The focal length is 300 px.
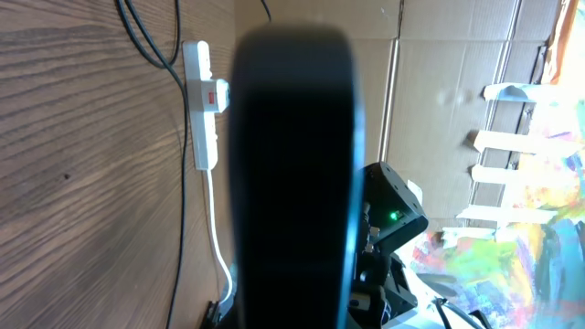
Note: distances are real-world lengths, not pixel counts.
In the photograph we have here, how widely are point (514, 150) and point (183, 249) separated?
3.258 ft

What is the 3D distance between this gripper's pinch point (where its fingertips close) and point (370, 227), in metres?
0.174

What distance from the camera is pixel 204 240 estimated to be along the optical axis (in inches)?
21.75

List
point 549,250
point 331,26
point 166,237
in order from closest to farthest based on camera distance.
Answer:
point 166,237, point 331,26, point 549,250

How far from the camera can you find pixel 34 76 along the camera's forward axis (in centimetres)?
19.3

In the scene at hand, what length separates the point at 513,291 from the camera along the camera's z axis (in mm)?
1133

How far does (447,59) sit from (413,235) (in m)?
0.737

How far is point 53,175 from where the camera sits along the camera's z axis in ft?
0.686

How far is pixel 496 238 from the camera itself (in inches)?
41.27

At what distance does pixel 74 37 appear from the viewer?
22.7cm

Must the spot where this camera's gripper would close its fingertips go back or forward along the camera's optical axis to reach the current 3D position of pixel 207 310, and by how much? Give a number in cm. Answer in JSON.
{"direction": "back", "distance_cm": 3.4}

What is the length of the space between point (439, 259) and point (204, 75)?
1.040m

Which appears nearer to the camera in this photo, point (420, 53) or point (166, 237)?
point (166, 237)

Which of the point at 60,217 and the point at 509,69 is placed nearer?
the point at 60,217

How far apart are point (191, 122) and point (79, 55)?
9.52 inches

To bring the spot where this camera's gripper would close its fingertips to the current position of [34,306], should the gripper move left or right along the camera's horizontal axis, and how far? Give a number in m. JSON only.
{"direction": "left", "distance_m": 0.171}

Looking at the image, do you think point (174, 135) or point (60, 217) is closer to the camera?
point (60, 217)

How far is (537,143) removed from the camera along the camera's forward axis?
91.1cm

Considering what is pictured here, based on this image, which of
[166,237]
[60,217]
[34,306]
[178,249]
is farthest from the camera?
[178,249]

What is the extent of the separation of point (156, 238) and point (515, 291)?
1.342 metres

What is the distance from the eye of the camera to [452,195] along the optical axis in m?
0.982

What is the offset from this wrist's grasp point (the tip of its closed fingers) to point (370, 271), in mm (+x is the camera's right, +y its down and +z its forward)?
(73, 66, 182)

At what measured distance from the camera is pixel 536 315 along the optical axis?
3.847 feet

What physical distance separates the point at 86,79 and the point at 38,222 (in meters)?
0.117

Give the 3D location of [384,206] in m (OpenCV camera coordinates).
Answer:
(0.075, 0.034, 0.246)

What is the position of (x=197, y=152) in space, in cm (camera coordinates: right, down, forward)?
(-15.8, -2.1, 49.1)

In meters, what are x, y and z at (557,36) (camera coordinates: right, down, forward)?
(0.717, -0.350, 0.799)
